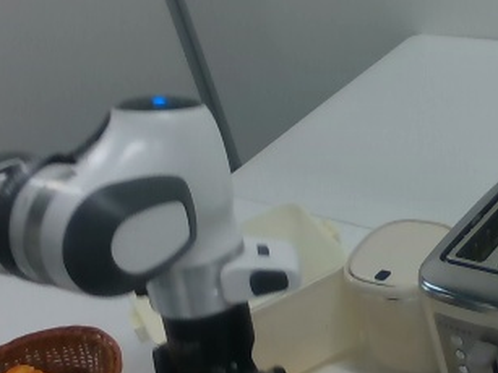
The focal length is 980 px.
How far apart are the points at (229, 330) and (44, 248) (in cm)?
18.5
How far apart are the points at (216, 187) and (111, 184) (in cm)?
9.7
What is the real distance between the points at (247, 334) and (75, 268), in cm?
19.6
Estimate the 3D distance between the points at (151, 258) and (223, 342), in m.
0.14
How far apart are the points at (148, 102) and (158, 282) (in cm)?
14.9
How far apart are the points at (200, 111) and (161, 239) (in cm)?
10.9
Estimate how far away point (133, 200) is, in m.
0.71
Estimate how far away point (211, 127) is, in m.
0.78
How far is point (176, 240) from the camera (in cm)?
74.1
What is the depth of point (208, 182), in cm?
77.6
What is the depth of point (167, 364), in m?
0.91
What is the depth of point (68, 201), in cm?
70.0
